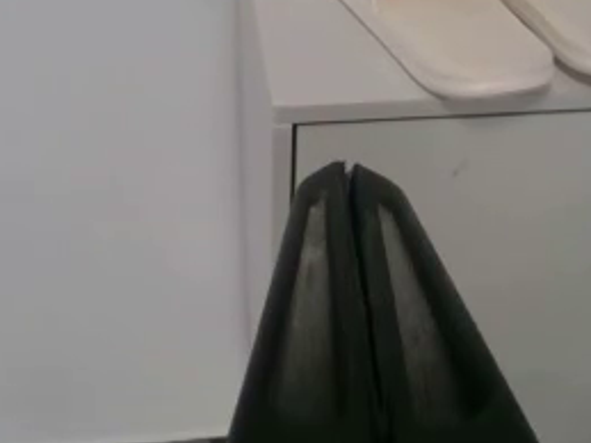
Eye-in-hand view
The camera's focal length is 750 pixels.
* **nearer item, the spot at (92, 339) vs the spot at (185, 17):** the spot at (185, 17)
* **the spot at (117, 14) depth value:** 56.6 cm
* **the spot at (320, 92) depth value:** 32.3 cm
